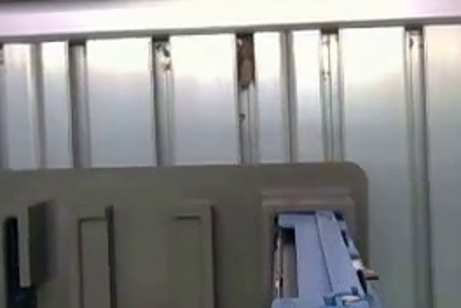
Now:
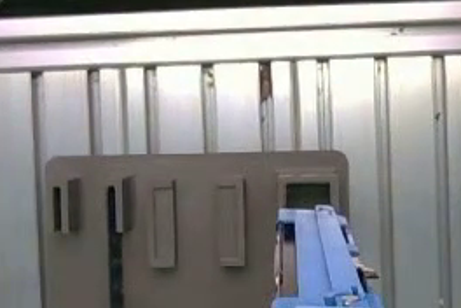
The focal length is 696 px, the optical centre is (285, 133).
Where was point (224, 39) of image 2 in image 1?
[186, 1]
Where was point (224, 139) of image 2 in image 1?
[185, 147]
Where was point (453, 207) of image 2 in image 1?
out of view
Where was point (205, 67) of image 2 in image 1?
[157, 40]
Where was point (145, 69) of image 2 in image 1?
[71, 43]
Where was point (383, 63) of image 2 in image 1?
[417, 35]
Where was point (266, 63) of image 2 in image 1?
[246, 35]
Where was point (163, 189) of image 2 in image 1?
[93, 221]
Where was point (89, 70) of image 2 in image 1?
out of view
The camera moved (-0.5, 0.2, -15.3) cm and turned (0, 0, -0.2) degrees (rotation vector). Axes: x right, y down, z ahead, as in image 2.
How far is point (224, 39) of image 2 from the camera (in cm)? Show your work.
Match in image 1: (186, 1)
Lens distortion: small
Without the rotation = (186, 1) rotated by (0, 0, 0.2) degrees = (186, 1)
Shift in x = 186 − 224 = -38 px
Pixels from centre = 186 − 285 = -99 px
Depth = (focal length × move right − pixels from centre × move ahead) ÷ shift = (696 × (-0.5) − (-99) × (-15.3)) ÷ (-38) = (-348 − 1514.7) ÷ (-38) = -1862.7 ÷ (-38) = 49.0 cm
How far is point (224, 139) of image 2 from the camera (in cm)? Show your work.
Match in image 1: (185, 147)
Lens distortion: small
Without the rotation = (185, 147) rotated by (0, 0, 0.2) degrees = (185, 147)
Shift in x = 185 − 224 = -39 px
Pixels from centre = 185 − 285 = -100 px
Depth = (focal length × move right − pixels from centre × move ahead) ÷ shift = (696 × (-0.5) − (-100) × (-15.3)) ÷ (-39) = (-348 − 1530) ÷ (-39) = -1878 ÷ (-39) = 48.2 cm
